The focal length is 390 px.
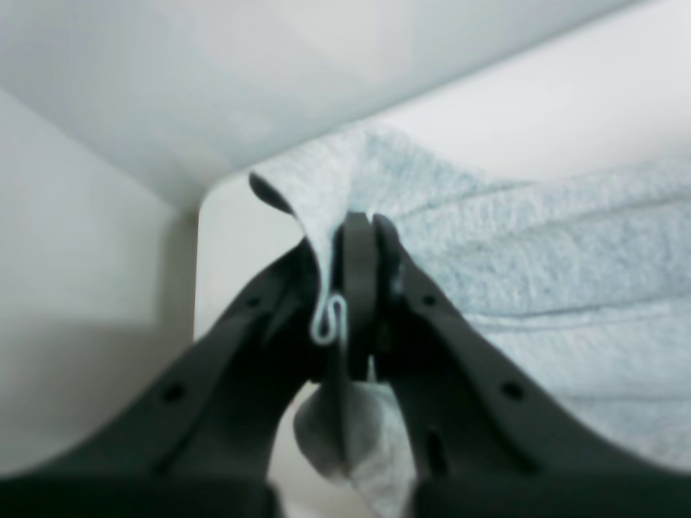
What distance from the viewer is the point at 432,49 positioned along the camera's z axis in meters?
0.52

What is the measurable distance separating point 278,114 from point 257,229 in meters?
0.17

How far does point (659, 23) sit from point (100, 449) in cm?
61.9

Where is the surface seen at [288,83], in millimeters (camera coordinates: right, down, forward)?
(-78, -238, 532)

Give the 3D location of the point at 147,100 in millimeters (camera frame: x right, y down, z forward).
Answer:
(-265, -212, 525)

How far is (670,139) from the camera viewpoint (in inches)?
15.00

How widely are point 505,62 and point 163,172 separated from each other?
20.88 inches

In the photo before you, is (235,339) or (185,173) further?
(185,173)

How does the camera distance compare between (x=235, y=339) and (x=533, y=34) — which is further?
(x=533, y=34)

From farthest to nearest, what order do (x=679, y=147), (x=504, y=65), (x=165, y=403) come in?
(x=504, y=65)
(x=679, y=147)
(x=165, y=403)

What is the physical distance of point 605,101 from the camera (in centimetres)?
43.0

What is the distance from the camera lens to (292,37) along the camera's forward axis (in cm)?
48.4

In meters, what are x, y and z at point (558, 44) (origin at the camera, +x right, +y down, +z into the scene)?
(0.267, -0.270, 0.489)

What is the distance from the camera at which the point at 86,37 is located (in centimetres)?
44.7

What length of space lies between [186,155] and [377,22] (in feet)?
1.11

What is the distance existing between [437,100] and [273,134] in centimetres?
24.4

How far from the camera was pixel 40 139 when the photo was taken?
512 millimetres

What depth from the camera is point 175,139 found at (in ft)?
1.91

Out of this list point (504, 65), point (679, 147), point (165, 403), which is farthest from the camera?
point (504, 65)

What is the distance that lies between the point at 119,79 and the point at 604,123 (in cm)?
57.6

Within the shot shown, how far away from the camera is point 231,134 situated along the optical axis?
23.14 inches

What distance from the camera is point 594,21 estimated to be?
47.8 centimetres

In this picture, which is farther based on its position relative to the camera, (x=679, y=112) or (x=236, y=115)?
(x=236, y=115)
